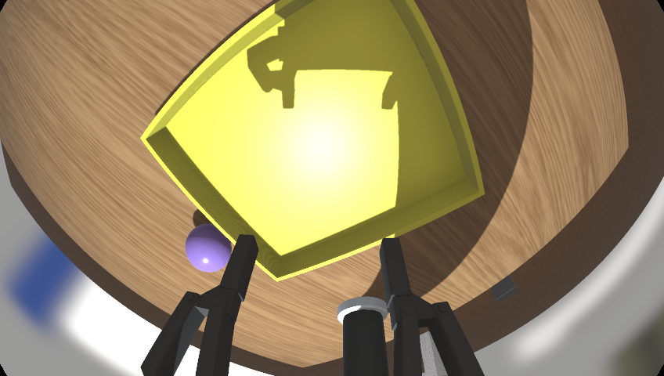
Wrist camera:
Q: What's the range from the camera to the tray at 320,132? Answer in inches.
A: 8.4
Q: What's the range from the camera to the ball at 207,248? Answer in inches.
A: 9.3
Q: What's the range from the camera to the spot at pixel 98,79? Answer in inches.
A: 6.6
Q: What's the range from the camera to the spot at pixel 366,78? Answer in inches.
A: 7.3
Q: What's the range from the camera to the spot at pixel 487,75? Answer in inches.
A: 6.9
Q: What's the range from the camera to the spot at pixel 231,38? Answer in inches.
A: 5.4
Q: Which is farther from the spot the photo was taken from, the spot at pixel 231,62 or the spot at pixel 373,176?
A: spot at pixel 373,176
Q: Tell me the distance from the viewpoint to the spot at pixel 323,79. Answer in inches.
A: 7.3
